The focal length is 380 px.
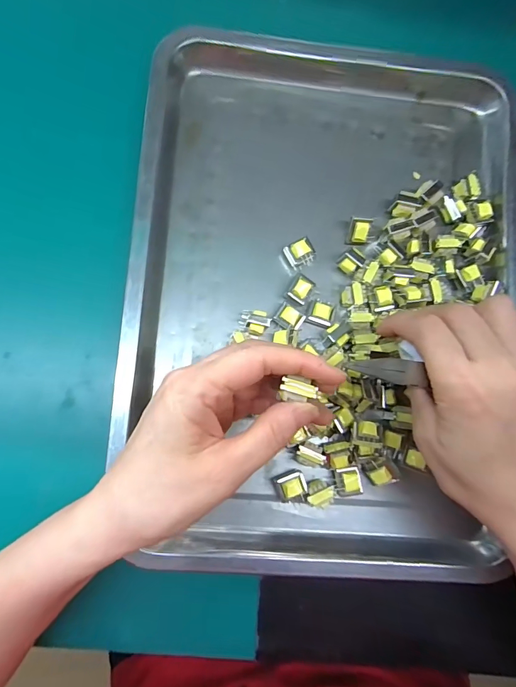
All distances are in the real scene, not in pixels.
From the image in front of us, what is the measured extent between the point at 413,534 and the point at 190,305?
22.9 centimetres

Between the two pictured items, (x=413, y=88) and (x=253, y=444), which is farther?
(x=413, y=88)

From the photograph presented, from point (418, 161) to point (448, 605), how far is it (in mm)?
338

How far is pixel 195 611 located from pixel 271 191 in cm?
31.5

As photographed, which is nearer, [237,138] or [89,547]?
[89,547]

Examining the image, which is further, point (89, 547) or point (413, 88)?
point (413, 88)

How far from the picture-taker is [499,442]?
19.7 cm

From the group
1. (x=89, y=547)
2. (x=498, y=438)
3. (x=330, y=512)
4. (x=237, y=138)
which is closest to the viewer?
(x=89, y=547)

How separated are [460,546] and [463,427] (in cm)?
12.0

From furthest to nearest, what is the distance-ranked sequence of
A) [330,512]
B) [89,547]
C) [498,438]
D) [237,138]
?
[237,138], [330,512], [498,438], [89,547]

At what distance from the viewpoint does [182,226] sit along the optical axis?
0.957 ft

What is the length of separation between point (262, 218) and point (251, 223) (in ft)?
0.03

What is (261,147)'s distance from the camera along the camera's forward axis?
0.31 metres

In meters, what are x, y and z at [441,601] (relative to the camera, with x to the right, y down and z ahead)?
(0.131, 0.186, 0.276)

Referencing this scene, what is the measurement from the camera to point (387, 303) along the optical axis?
0.29 m

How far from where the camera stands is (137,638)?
0.25 meters

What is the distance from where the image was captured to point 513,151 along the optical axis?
309 millimetres

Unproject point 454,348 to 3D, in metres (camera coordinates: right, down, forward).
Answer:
(0.103, 0.003, 0.206)

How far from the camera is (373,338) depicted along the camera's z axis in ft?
0.93

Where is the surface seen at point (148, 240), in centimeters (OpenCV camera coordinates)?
(-7.8, -7.3, 27.0)

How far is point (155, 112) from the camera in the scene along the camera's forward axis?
0.28 metres

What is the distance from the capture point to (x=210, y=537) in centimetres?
26.0

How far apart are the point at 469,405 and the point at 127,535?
0.17 m
